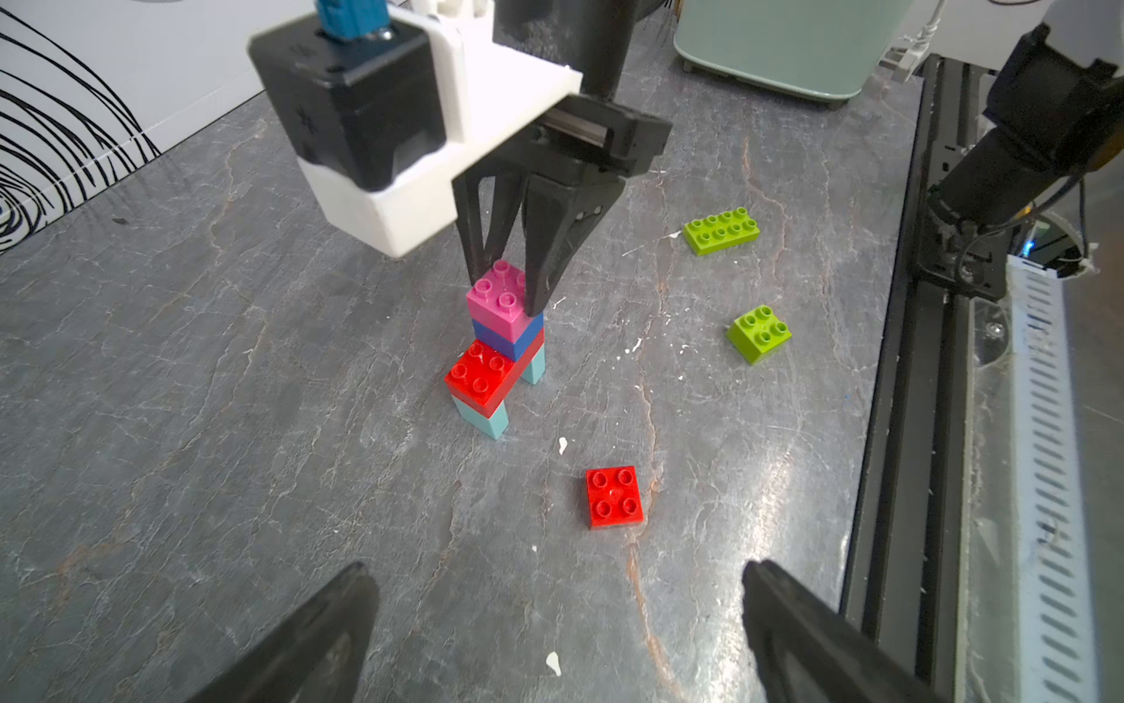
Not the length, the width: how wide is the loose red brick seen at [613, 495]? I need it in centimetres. 3.3 cm
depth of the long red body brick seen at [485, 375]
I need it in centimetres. 23.6 cm
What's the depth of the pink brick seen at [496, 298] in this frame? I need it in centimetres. 21.5 cm
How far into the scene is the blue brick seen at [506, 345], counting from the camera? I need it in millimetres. 230 mm
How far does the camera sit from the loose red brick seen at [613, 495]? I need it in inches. 9.6 in
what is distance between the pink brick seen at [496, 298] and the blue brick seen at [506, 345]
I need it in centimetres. 2.8 cm
